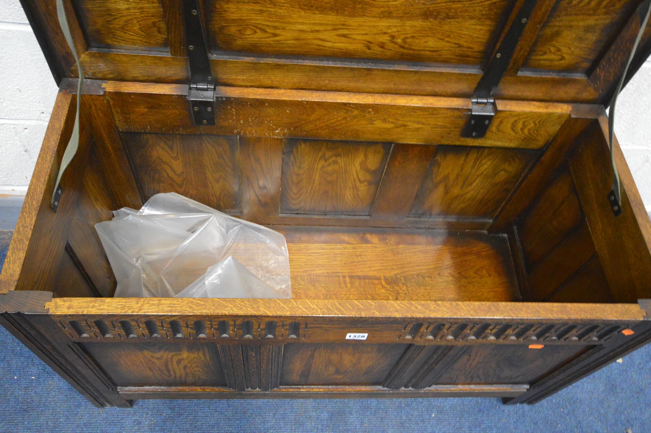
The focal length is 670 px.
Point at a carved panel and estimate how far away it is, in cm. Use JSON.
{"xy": [334, 331], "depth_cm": 105.1}
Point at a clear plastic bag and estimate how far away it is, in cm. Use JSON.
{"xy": [193, 253], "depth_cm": 129.2}
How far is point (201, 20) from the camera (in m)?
1.070
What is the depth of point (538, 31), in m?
1.121
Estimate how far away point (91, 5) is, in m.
1.056
